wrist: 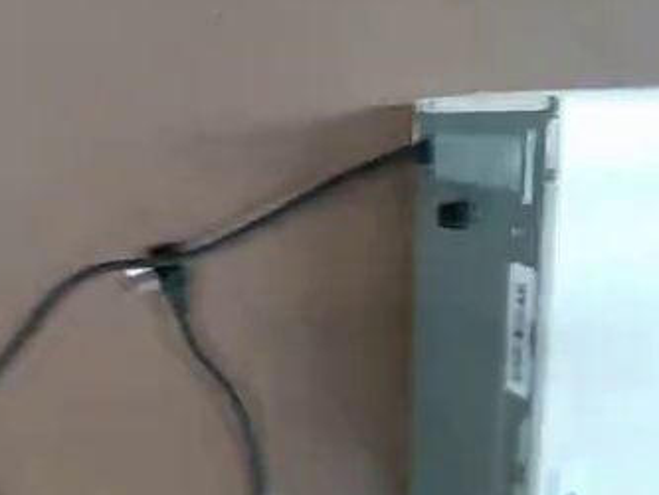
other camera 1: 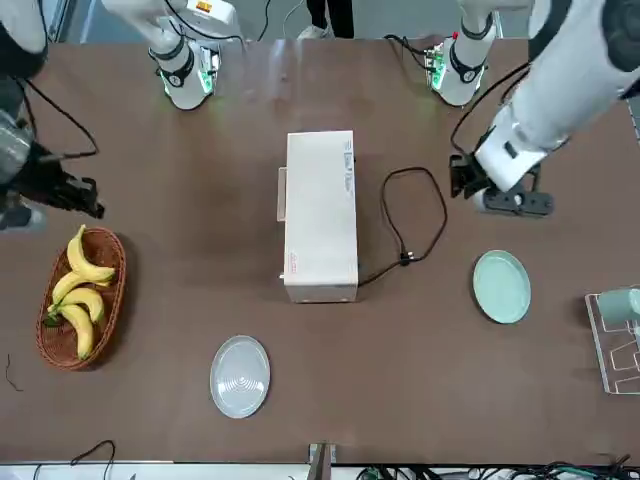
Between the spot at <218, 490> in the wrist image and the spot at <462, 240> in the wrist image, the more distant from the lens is the spot at <218, 490> in the wrist image.
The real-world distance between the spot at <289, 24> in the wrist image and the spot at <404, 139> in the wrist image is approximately 11.6 cm.
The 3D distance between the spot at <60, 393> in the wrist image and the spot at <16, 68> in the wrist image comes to 23.1 cm.
